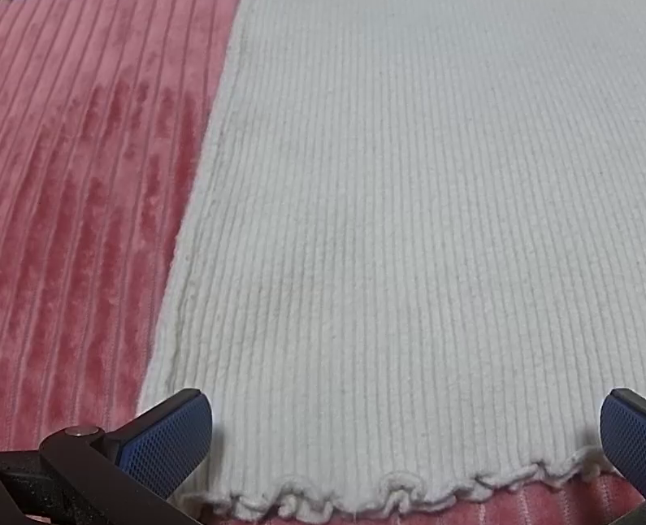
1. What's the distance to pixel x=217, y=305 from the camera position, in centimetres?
20.3 centimetres
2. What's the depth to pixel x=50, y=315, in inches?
8.6 inches
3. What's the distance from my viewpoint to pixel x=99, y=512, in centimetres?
7.7 centimetres
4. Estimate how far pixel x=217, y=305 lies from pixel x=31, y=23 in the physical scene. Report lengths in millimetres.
257 millimetres
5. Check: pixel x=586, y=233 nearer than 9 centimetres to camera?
no
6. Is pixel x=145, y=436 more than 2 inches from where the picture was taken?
yes
